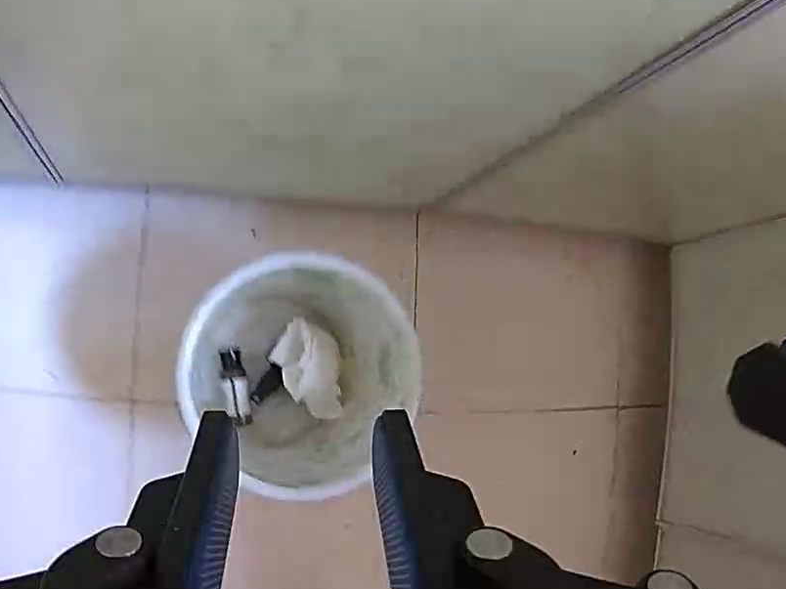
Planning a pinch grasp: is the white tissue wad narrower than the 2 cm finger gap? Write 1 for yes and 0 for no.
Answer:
0
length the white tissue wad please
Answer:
8 cm
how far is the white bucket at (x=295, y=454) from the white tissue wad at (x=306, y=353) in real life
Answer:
8 cm
